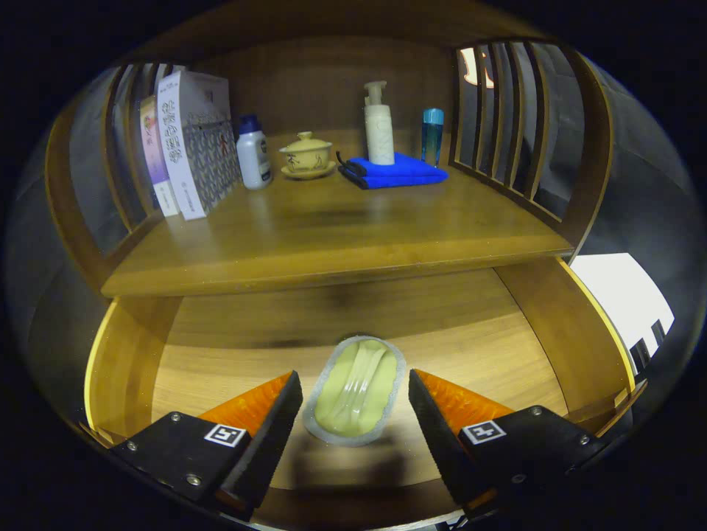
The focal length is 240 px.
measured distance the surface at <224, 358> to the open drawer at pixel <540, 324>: 394 millimeters
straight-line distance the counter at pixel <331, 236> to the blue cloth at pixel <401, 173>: 175 millimeters
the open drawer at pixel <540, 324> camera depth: 233 millimeters
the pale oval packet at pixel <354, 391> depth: 178 millimeters
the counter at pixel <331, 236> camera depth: 214 millimeters
